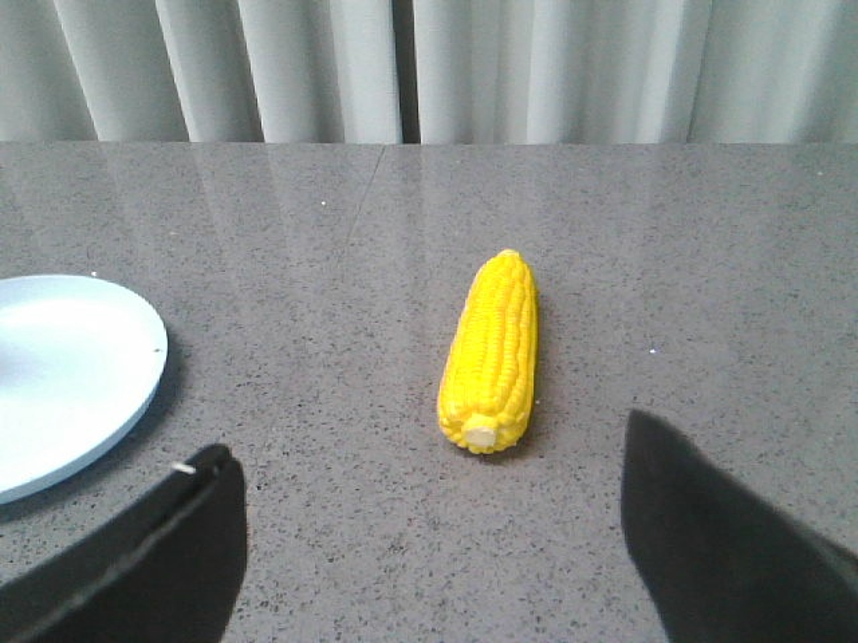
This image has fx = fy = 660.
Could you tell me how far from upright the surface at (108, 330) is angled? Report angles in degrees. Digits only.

62

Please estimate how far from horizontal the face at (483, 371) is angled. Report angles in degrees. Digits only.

12

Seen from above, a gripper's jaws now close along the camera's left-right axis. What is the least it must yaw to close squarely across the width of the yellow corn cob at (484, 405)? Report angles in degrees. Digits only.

12

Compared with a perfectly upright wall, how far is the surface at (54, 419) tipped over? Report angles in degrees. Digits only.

89

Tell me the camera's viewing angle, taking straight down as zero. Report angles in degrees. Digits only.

53

